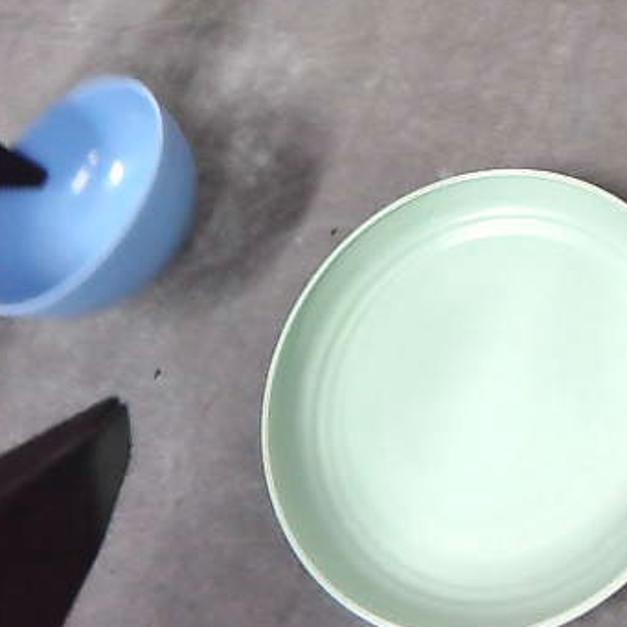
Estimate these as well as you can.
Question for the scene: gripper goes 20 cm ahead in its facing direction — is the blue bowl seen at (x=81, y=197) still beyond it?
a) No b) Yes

b

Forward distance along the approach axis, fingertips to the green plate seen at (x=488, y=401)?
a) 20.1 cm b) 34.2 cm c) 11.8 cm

a

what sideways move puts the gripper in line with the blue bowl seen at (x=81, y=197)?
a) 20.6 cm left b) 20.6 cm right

a

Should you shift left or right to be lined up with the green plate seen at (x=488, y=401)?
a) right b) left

a

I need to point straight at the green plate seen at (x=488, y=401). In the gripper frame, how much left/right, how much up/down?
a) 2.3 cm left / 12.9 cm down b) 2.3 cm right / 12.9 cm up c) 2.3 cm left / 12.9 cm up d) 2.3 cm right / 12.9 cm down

d

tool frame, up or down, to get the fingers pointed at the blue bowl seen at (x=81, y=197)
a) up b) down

b

